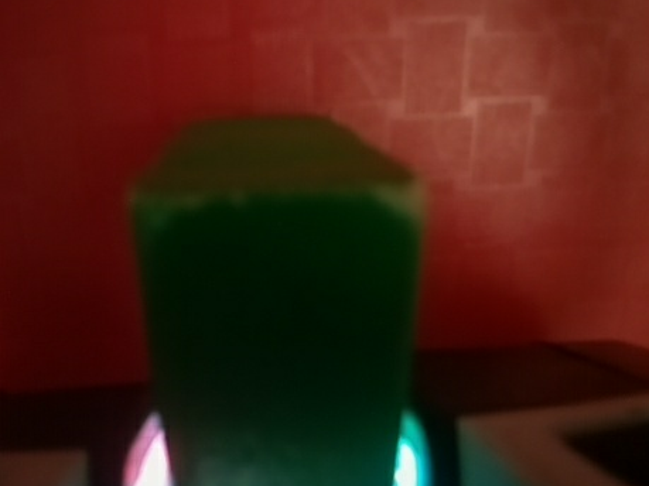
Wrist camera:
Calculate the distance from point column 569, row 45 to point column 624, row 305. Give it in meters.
roughly 0.036 meters
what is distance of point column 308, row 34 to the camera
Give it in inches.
roughly 1.8 inches
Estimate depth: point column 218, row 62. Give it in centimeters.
roughly 4.6 centimeters
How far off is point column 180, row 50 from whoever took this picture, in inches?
roughly 1.8 inches
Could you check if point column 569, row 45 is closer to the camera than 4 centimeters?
no
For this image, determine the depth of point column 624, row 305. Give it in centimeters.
roughly 6.6 centimeters
